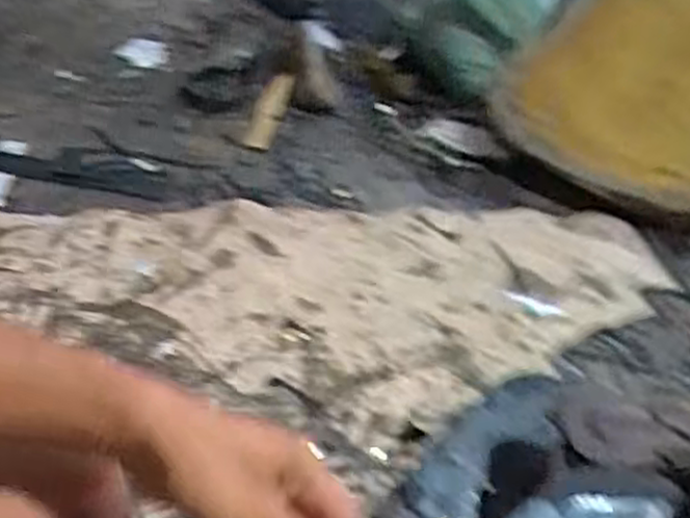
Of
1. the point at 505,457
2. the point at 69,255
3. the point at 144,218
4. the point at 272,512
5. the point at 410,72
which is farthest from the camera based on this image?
the point at 410,72

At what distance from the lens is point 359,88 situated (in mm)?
1361

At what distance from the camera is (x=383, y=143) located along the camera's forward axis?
4.378 ft

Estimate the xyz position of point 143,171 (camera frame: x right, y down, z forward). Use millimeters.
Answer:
(-301, -132, 1137)

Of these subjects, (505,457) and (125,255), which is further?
(125,255)

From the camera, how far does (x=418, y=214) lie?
1.170 metres

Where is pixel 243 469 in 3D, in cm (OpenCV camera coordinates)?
(-5.0, 10.2, 38.0)

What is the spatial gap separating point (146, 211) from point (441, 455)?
51.4 centimetres

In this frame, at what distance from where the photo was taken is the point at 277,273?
100.3cm

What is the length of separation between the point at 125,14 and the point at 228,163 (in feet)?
2.542

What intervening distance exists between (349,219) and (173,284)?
294 millimetres

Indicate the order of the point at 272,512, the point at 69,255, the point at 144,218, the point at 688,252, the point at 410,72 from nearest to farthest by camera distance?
1. the point at 272,512
2. the point at 69,255
3. the point at 144,218
4. the point at 688,252
5. the point at 410,72

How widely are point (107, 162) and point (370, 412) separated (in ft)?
1.842

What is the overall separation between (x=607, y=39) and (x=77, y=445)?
1.080m

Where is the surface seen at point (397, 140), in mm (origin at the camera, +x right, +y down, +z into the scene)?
(79, -197, 1348)

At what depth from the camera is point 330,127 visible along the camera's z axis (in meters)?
1.317

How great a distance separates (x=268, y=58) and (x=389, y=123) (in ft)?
1.025

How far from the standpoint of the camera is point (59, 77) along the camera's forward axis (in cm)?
139.1

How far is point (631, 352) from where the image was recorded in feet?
3.398

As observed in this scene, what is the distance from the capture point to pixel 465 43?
1.464 m

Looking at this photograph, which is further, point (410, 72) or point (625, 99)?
point (410, 72)

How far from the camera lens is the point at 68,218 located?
98.1 centimetres
